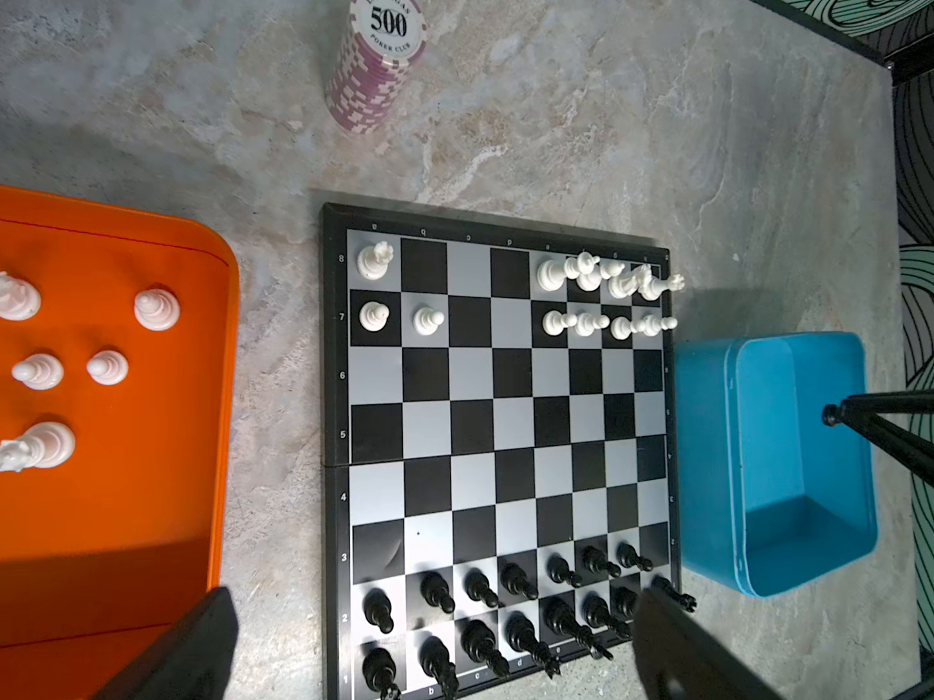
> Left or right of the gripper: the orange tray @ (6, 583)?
left
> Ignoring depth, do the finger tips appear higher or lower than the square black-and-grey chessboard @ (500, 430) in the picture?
lower
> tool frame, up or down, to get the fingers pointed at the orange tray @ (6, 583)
down
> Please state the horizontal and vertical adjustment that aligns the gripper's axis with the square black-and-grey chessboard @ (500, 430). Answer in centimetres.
right: 4.7 / down: 8.1
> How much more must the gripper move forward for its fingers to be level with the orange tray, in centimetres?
7.6
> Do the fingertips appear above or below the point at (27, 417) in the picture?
below
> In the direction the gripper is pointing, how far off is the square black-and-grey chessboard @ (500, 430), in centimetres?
17.7
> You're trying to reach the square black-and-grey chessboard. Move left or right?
right
